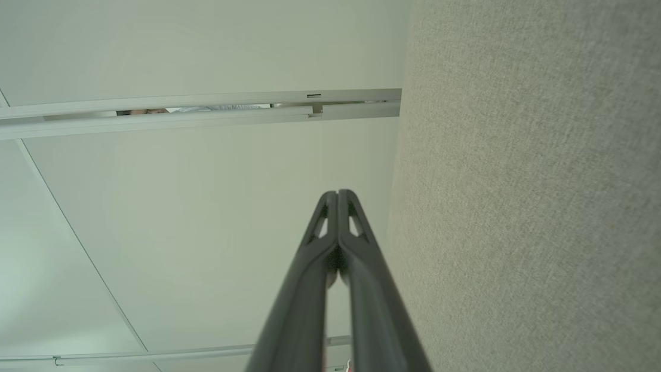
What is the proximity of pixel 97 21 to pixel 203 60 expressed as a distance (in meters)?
0.243

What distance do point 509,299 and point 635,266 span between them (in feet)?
0.290

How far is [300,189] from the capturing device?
2.846 feet

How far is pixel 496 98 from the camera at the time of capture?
7.76 inches

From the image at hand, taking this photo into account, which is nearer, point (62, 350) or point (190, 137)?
point (190, 137)

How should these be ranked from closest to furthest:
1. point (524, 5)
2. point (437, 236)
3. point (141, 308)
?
1. point (524, 5)
2. point (437, 236)
3. point (141, 308)

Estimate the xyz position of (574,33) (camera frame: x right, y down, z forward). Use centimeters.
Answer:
(11.9, -7.4, 13.7)

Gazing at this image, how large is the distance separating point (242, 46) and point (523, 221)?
2.226ft

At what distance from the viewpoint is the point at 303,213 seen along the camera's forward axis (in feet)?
2.981

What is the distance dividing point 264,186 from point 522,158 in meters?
0.741

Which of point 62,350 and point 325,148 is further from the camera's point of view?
point 62,350

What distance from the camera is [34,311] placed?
1017mm

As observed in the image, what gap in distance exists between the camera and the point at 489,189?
21.0cm

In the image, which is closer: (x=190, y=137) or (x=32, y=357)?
(x=190, y=137)

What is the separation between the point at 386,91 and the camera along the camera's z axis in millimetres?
741

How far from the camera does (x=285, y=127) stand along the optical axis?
0.770 m

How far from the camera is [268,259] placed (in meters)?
0.996

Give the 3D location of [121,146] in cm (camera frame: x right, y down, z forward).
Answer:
(-54.9, -10.4, 75.5)

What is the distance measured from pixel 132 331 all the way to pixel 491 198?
1364 millimetres

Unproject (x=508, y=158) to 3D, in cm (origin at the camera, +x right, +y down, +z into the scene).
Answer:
(11.5, -1.8, 18.9)

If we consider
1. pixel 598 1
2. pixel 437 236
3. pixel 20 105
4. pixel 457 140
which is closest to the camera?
pixel 598 1

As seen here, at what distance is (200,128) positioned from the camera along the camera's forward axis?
75.3 cm

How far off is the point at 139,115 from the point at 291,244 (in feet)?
1.854
